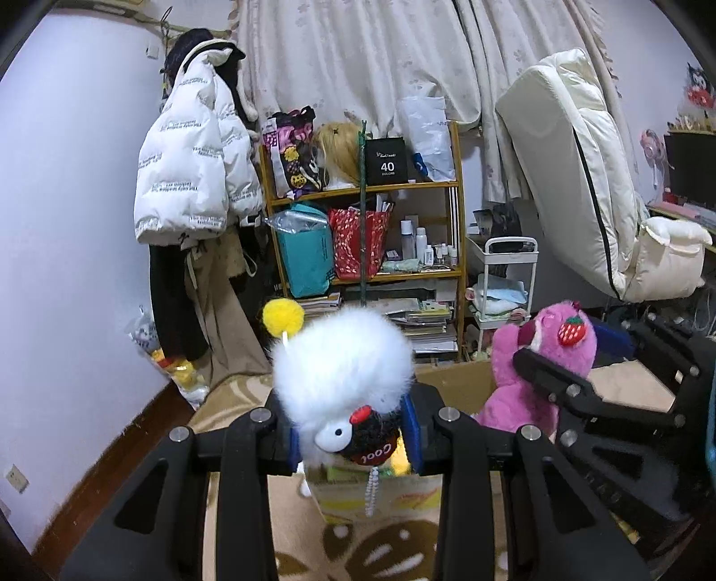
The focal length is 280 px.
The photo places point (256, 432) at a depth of 6.9 centimetres.
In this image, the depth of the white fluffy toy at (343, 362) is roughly 8.5 centimetres.
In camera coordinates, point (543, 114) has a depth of 53.1 centimetres.
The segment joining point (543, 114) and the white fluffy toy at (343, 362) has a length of 88.7 centimetres.
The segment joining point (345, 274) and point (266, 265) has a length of 36.0 centimetres.
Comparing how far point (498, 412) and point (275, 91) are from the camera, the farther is point (275, 91).
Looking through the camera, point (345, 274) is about 100.2 centimetres away.
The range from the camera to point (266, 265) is 112.3 centimetres.
